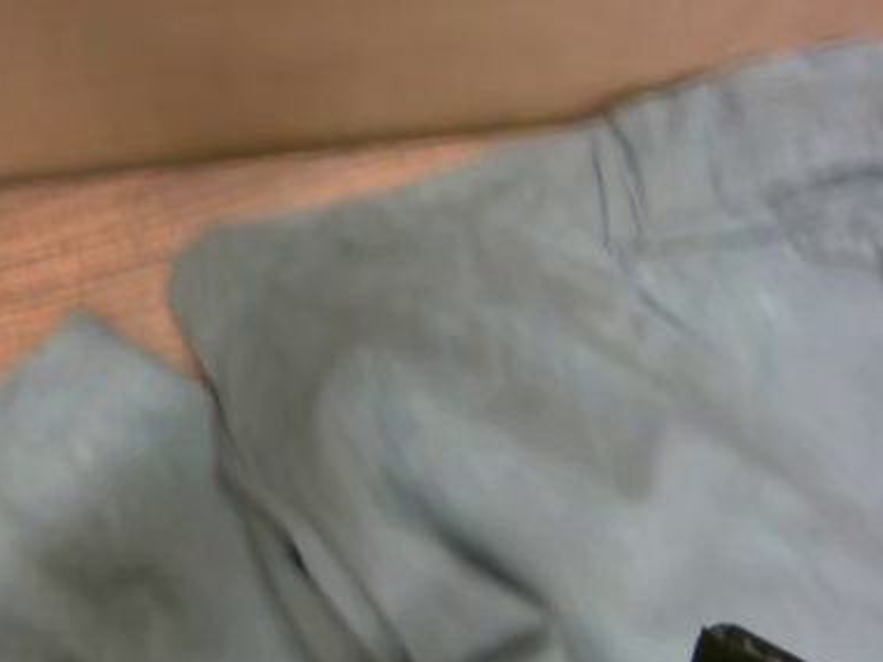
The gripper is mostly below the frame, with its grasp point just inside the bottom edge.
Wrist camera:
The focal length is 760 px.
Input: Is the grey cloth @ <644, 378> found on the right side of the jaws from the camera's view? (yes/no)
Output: yes
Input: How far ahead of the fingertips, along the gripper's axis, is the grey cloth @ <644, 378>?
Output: 17.3 cm
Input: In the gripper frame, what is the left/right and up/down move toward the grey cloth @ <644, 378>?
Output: right by 11.1 cm and down by 4.5 cm
